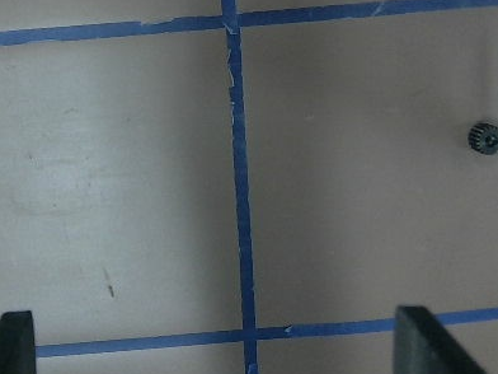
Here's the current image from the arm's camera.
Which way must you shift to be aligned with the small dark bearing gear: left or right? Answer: right
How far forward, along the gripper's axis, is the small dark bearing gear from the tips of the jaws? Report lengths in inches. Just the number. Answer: 10.7
